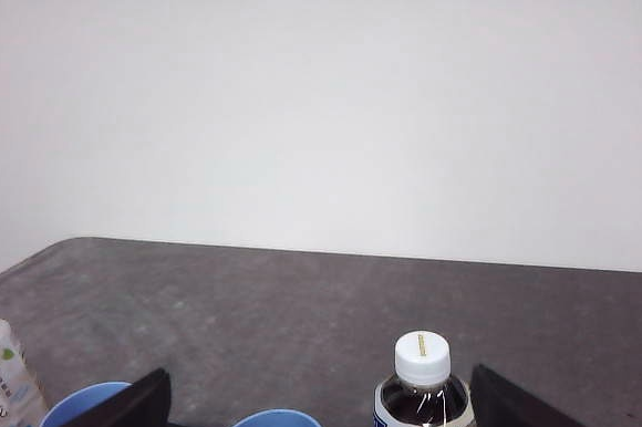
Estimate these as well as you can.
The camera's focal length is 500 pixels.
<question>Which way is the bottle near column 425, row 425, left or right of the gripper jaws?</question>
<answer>right</answer>
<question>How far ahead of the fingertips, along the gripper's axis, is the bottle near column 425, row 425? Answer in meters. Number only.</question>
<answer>0.121</answer>
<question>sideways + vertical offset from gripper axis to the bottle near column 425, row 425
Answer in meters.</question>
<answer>0.058 to the right, 0.111 down</answer>
